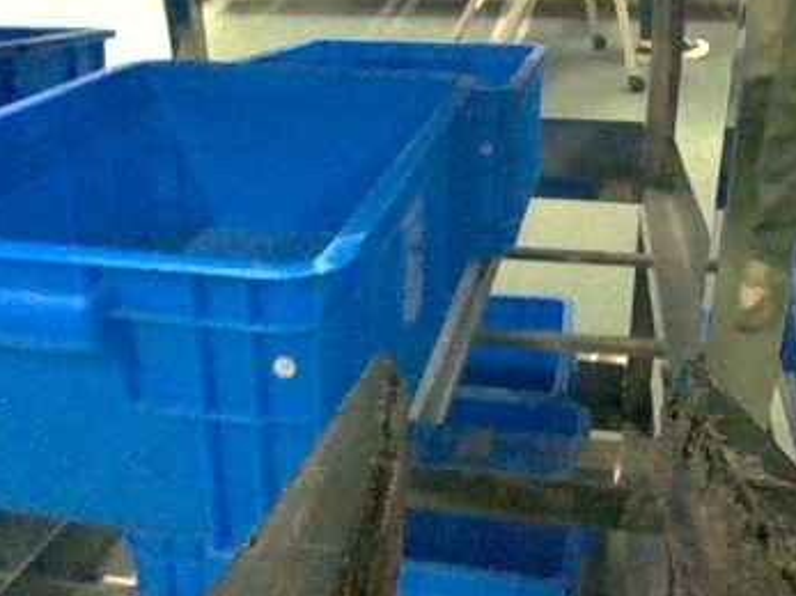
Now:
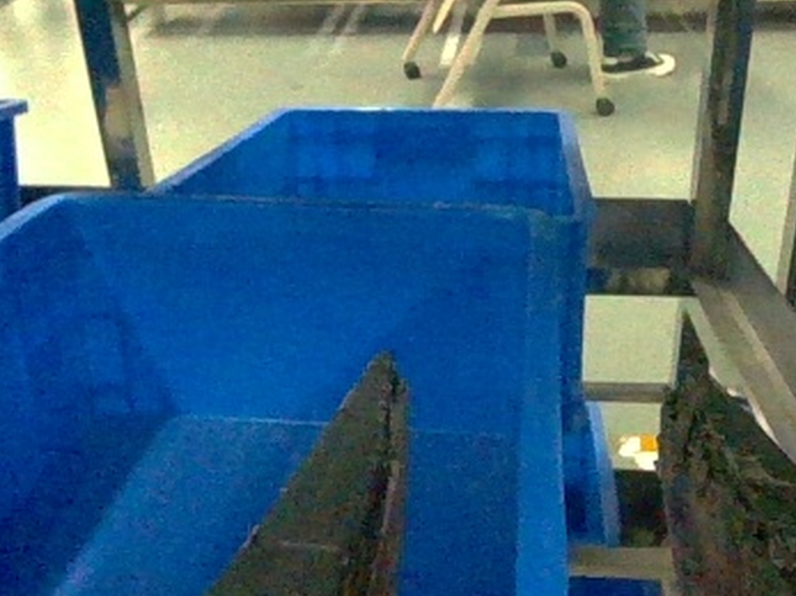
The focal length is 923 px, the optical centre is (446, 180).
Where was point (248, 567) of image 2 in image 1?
on the gripper
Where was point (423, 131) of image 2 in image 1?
[432, 61]
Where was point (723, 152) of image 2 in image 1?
[669, 82]
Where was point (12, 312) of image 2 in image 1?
[103, 131]
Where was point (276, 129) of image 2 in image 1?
[311, 50]
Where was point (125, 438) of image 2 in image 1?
[175, 238]
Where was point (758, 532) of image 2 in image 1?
on the gripper
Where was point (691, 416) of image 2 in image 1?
on the gripper
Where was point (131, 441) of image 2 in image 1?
[180, 239]
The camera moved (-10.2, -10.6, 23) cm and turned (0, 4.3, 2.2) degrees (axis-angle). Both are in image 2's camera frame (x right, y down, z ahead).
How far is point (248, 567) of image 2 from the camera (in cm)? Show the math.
Same point in image 1: it moves with the camera, so can't triangulate
Depth by eye ≈ 6.9 cm
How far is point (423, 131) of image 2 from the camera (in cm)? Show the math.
Same point in image 1: (432, 61)
Lens distortion: small
With the camera's turn undone = (432, 61) rotated by (0, -4.3, -2.2) degrees = (358, 62)
Parallax in y = 62 - 131 = -69 px
Pixels from centre = 62 - 180 = -118 px
Depth = (focal length × move down - pixels from centre × move ahead) / parallax = (923 × (-10.6) - (-118) × 23) / (-69) = (-9783.8 - (-2714)) / (-69) = -7069.8 / (-69) = 102.5 cm
